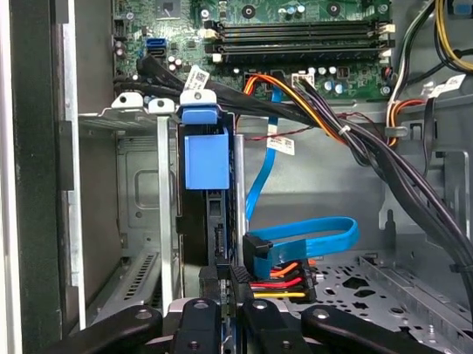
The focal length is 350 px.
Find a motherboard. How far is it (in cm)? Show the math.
Position in the image: (234, 5)
Opposite edges: (113, 17), (389, 17)
Size in the image = 389 - 113 = 276 px
True size ≈ 24.5 cm
Depth = focal length * true size / size in the image = 350 * 24.5 / 276 = 31.1 cm
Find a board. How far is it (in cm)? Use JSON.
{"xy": [140, 16], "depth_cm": 30.9}
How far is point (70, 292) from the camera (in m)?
0.160
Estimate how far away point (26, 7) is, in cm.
15.2
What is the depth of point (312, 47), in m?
0.297
